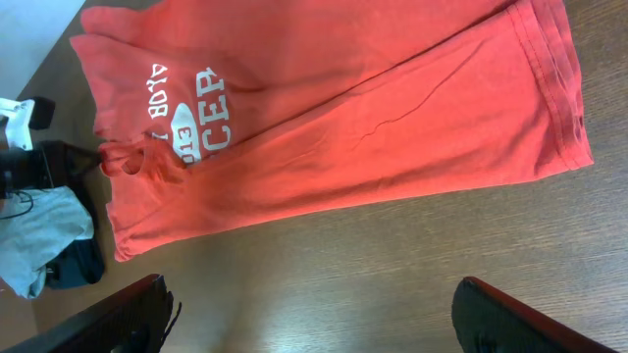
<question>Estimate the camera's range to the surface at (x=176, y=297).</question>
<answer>20.1 in</answer>
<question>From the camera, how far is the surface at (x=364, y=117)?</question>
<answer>12.8 in</answer>
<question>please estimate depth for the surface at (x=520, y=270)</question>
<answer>10.6 in</answer>
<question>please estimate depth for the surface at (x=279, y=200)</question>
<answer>15.0 in</answer>
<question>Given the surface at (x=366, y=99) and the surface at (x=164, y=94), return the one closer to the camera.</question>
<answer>the surface at (x=366, y=99)</answer>
